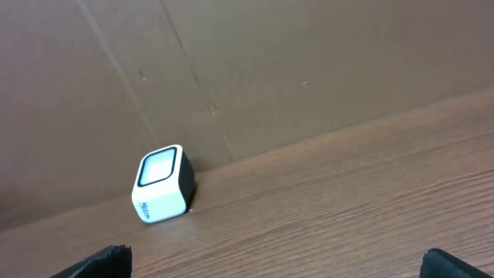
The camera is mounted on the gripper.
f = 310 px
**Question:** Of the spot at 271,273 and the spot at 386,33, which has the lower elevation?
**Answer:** the spot at 271,273

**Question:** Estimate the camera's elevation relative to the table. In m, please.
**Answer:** 0.253 metres

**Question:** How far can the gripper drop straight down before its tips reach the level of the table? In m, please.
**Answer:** 0.185 metres

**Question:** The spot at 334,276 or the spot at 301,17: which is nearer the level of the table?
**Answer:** the spot at 334,276

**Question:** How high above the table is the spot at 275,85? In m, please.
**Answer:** 0.125 metres

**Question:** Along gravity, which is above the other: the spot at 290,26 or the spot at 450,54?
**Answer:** the spot at 290,26

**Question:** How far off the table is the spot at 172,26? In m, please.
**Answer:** 0.285 metres

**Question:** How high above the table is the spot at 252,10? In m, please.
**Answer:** 0.264 metres

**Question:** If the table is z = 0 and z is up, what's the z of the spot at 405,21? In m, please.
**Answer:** 0.160 metres

